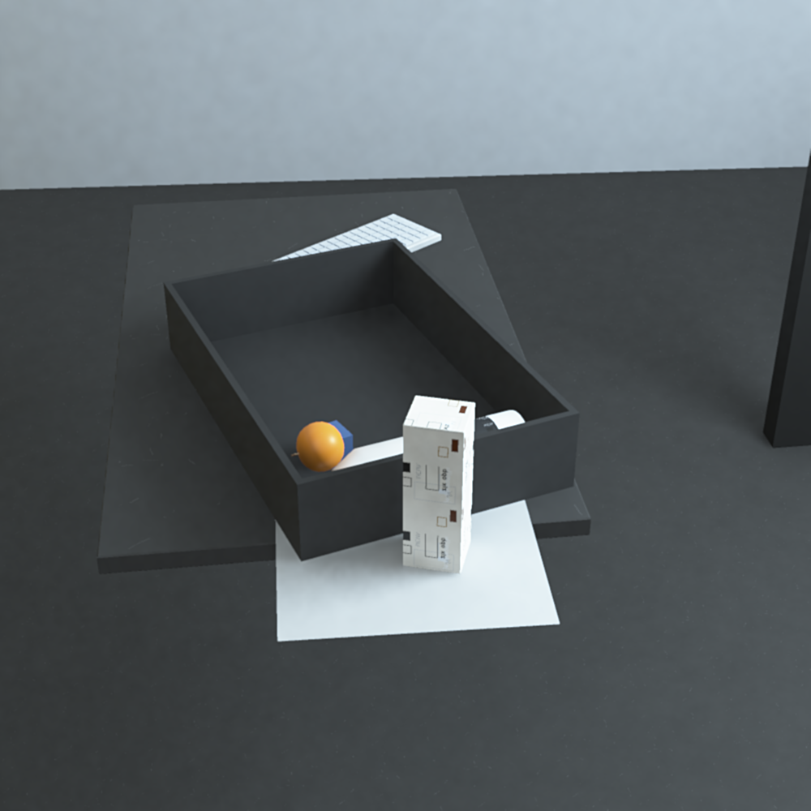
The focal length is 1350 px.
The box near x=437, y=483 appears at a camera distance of 1.63 m.
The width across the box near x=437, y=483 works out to 0.08 m.
